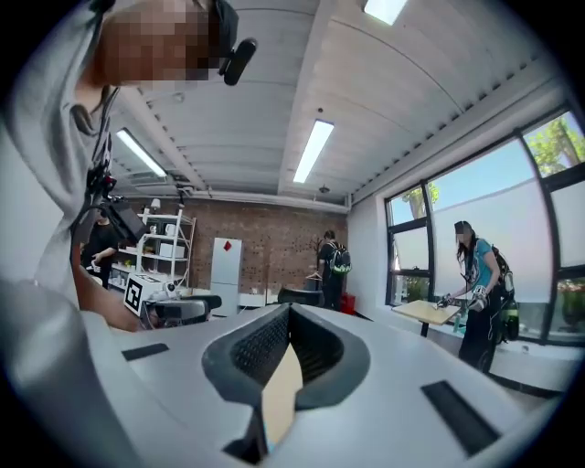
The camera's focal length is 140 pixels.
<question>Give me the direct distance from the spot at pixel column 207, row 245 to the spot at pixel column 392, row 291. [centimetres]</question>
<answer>402.1 cm</answer>
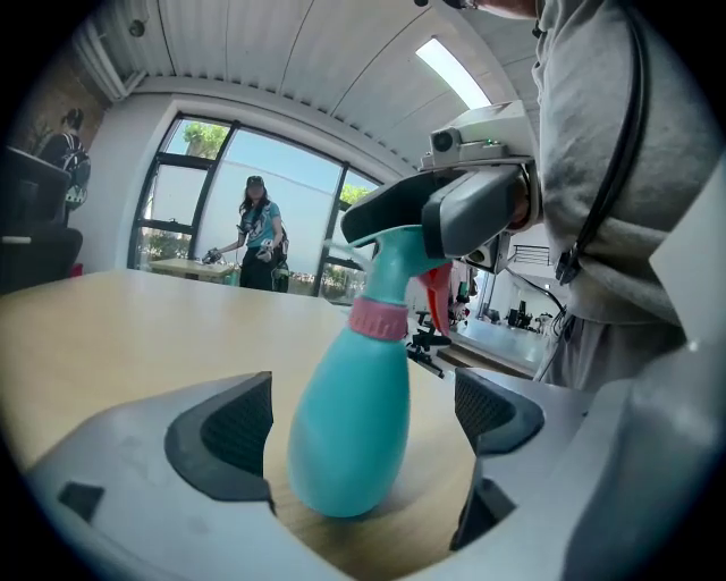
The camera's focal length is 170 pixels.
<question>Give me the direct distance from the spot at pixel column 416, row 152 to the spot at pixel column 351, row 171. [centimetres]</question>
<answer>104.7 cm</answer>
